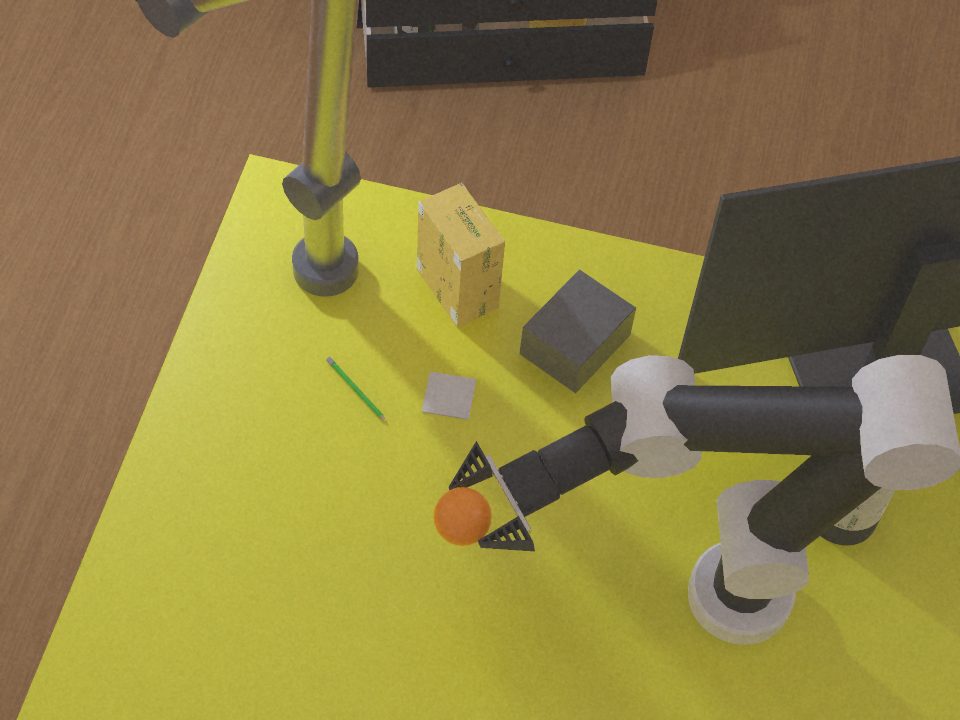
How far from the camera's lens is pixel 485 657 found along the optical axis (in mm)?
2033

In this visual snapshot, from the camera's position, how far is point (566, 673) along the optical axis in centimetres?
202.7

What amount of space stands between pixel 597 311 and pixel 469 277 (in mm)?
170

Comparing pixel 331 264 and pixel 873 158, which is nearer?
pixel 331 264

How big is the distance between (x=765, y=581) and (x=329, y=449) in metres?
0.57

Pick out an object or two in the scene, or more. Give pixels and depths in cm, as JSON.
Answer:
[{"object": "box", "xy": [459, 254], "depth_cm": 215.9}, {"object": "pencil", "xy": [355, 388], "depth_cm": 221.3}]

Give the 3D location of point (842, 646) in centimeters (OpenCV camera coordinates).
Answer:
(42.6, 33.6, 206.1)

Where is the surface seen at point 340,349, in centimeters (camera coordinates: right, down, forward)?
(-17.9, -1.3, 225.1)

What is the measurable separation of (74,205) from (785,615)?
1694mm

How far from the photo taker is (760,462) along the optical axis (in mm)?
2190

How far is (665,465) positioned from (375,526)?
392 mm

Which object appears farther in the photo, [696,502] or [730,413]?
[696,502]

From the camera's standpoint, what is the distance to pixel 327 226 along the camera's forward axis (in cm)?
219.4

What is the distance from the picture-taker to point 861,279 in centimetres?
206.6

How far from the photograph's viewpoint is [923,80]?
3.46m

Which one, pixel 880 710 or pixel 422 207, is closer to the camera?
pixel 880 710

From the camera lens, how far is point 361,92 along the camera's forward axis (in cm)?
337.6

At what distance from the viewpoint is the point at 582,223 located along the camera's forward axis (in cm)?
323.1
